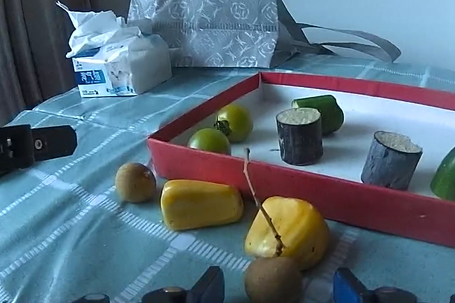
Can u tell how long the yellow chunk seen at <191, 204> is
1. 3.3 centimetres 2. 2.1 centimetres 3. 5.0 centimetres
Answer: 3. 5.0 centimetres
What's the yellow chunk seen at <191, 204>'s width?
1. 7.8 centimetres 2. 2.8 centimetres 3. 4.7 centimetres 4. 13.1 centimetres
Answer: 2. 2.8 centimetres
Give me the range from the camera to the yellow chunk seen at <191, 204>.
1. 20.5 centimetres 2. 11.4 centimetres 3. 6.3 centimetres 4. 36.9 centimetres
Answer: 1. 20.5 centimetres
